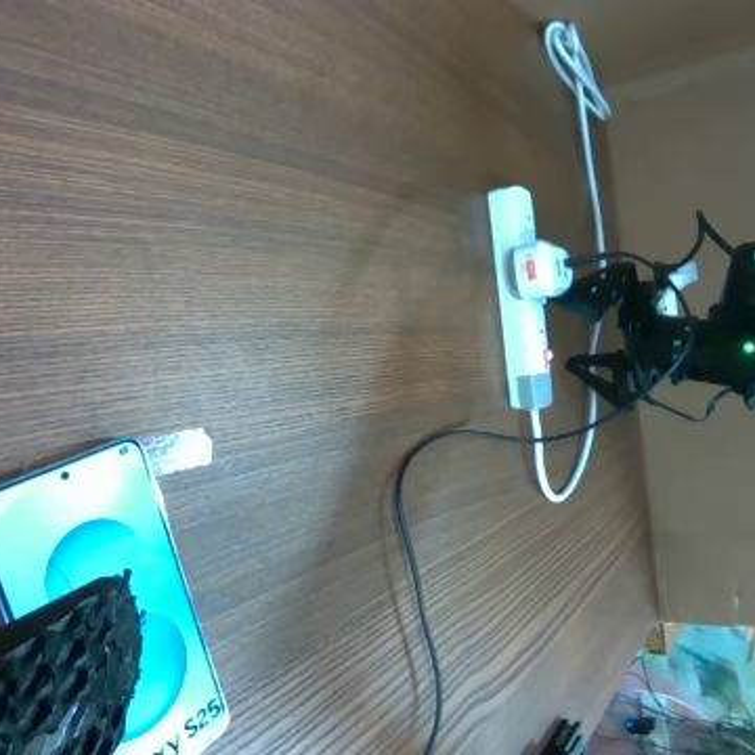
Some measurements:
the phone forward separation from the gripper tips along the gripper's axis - 5 in
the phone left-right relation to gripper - left
